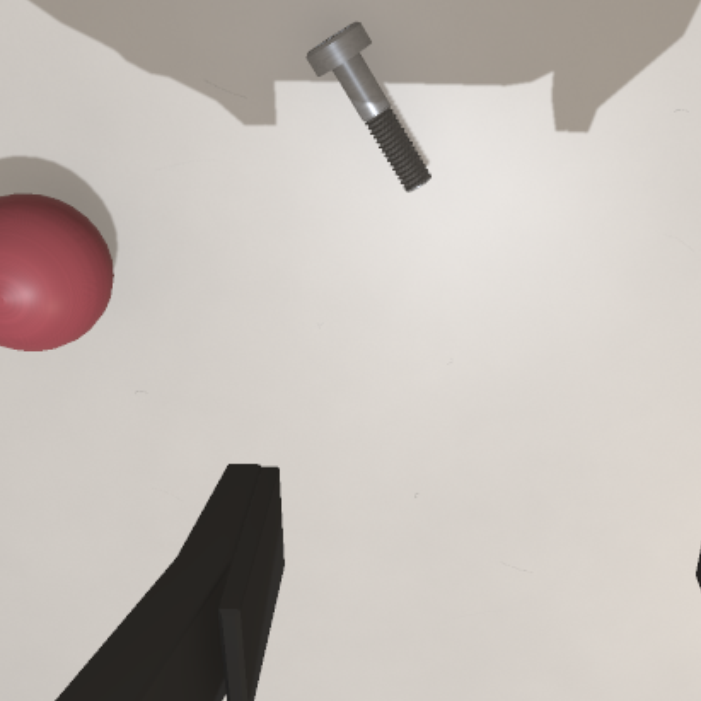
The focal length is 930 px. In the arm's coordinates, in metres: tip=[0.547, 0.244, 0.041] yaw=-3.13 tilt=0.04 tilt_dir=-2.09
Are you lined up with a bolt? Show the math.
Bolt: at (369, 101)
Going straight down, the gripper lands at: (454, 232)
Gap right in the image ≈ -0.022 m
Gap up in the image ≈ 0.035 m
Image right, in the arm's axes = (cos(yaw), sin(yaw)) = (cos(-3.13), sin(-3.13)) = (-1.000, -0.012)
Image up, in the arm's axes = (-sin(yaw), cos(yaw)) = (0.012, -1.000)
Move = gap right × image right + gap up × image up = -0.022 × (-1.000, -0.012) + 0.035 × (0.012, -1.000) = (0.022, -0.035) m
New position = tip + move = (0.547, 0.244) + (0.022, -0.035) = (0.569, 0.209) m
Length of the move = √(0.022² + (-0.035)²) = 0.041 m
Lined up (within 0.02 m)? 0.041 ≥ 0.02, so no
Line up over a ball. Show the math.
Ball: at (31, 272)
Going straight down, the gripper lands at: (454, 232)
Gap right in the image ≈ -0.097 m
Gap up in the image ≈ -0.001 m
Image right, in the arm's axes = (cos(yaw), sin(yaw)) = (cos(-3.13), sin(-3.13)) = (-1.000, -0.012)
Image up, in the arm's axes = (-sin(yaw), cos(yaw)) = (0.012, -1.000)
Move = gap right × image right + gap up × image up = -0.097 × (-1.000, -0.012) + (-0.001) × (0.012, -1.000) = (0.097, 0.002) m
New position = tip + move = (0.547, 0.244) + (0.097, 0.002) = (0.644, 0.246) m
Length of the move = √(0.097² + 0.002²) = 0.097 m
Lined up before the move (within 0.02 m)? 0.097 ≥ 0.02, so no
